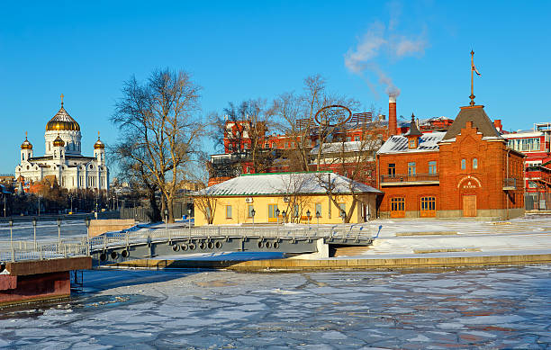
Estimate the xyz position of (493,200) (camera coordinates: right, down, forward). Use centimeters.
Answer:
(2125, 245, 5919)

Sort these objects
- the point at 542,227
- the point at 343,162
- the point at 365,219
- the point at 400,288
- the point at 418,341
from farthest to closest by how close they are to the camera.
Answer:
the point at 343,162 > the point at 365,219 > the point at 542,227 > the point at 400,288 > the point at 418,341

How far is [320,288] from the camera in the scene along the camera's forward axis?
32219 millimetres

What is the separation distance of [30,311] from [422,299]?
17849mm

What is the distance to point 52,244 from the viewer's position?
109 ft

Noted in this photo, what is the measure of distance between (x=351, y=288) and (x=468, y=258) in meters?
10.7

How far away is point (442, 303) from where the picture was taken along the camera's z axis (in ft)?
88.4

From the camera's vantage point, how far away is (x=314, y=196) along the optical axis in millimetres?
60031

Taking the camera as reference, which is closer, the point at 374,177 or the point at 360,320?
the point at 360,320

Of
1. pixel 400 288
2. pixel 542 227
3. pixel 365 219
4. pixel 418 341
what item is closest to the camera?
pixel 418 341

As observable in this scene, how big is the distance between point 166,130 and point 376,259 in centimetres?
3126

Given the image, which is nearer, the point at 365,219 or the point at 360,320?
the point at 360,320

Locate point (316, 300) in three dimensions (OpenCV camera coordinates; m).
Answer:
(1.92, 5.88, 28.55)

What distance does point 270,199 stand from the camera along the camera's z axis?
61.2 metres

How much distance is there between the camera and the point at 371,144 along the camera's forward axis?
78812 mm

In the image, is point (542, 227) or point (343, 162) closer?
point (542, 227)

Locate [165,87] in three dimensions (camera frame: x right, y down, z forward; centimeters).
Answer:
(-1139, -902, 6278)

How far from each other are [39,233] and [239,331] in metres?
50.3

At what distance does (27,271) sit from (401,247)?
25.4 meters

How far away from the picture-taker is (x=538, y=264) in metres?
37.7

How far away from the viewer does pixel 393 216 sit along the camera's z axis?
217ft

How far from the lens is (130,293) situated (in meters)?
31.9

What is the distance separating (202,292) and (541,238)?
27.2 meters
